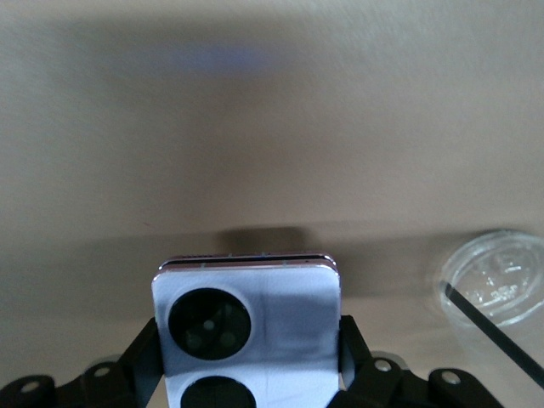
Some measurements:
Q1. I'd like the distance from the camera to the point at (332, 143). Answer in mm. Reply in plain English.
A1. Close to 138 mm.

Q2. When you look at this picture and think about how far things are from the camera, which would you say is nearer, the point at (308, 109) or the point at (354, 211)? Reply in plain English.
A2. The point at (308, 109) is nearer.

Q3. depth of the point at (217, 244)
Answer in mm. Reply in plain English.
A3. Its depth is about 159 mm.

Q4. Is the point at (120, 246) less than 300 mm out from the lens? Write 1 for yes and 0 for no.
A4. 1

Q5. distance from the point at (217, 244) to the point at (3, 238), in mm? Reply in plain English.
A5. Around 101 mm, point to point.

